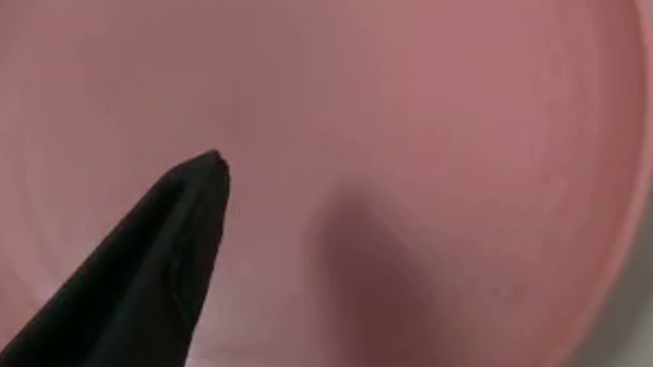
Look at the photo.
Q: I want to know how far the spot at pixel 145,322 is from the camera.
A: About 0.09 metres
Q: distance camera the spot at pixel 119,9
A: About 0.18 metres
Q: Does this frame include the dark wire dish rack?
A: No
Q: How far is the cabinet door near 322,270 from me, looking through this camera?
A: Not in this picture
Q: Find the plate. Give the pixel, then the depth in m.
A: 232,127, 0.17 metres
